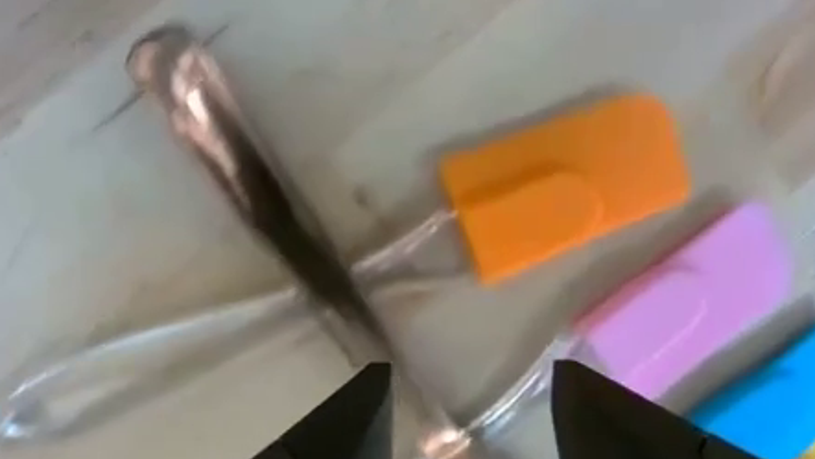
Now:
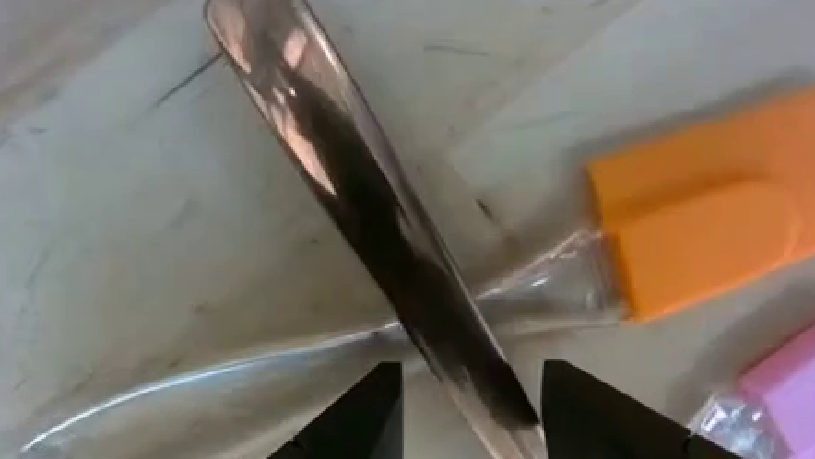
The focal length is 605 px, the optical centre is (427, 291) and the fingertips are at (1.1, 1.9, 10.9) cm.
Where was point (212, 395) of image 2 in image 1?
[156, 352]
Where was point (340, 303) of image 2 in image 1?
[248, 275]
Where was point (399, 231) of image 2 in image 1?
[290, 218]
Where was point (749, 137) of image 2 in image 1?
[563, 138]
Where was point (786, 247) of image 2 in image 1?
[592, 223]
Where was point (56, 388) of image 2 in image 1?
[31, 349]
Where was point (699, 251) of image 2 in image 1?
[527, 227]
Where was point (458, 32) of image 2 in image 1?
[332, 63]
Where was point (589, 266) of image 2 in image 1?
[445, 241]
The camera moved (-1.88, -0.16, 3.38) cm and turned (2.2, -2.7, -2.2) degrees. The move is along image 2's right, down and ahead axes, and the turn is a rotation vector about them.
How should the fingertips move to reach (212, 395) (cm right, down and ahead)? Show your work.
In image 1: (156, 352)
Lens distortion: small
With the camera's turn undone = (156, 352) rotated by (-2.2, 2.7, 2.2) degrees = (186, 364)
Shift in y = 364 - 395 = -31 px
Pixels from centre = 364 - 291 = 73 px
Depth = (focal length * move down - pixels from centre * move ahead) / shift = (605 * (-0.16) - 73 * 3.38) / (-31) = (-96.8 - 246.74) / (-31) = -343.54 / (-31) = 11.1 cm
Right of the camera = (x - centre x) * depth / focal length = (212 - 427) * 11.1 / 605 = -3.9 cm
Down from the camera = (y - centre y) * depth / focal length = (395 - 291) * 11.1 / 605 = 1.9 cm
Offset = (right, down, depth) - fingertips = (-3.9, 1.9, 11.1) - (1.1, 1.9, 10.9) = (-5.0, 0.0, 0.2) cm
If I closed now, would that point be between the fingertips? no
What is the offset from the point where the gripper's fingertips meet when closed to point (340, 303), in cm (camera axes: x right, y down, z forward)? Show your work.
In image 1: (248, 275)
Lens distortion: small
With the camera's turn undone = (248, 275) rotated by (-2.2, 2.7, 2.2) degrees = (279, 292)
Shift in x = 279 - 340 = -61 px
Pixels from centre = 279 - 427 = -148 px
Depth = (focal length * move right - pixels from centre * move ahead) / shift = (605 * (-1.88) - (-148) * 3.38) / (-61) = (-1137.4 - (-500.24)) / (-61) = -637.16 / (-61) = 10.4 cm
Right of the camera = (x - centre x) * depth / focal length = (340 - 427) * 10.4 / 605 = -1.5 cm
Down from the camera = (y - centre y) * depth / focal length = (303 - 291) * 10.4 / 605 = 0.2 cm
Offset = (right, down, depth) - fingertips = (-1.5, 0.2, 10.4) - (1.1, 1.9, 10.9) = (-2.6, -1.7, -0.5) cm
If I closed now, would that point be between the fingertips? maybe
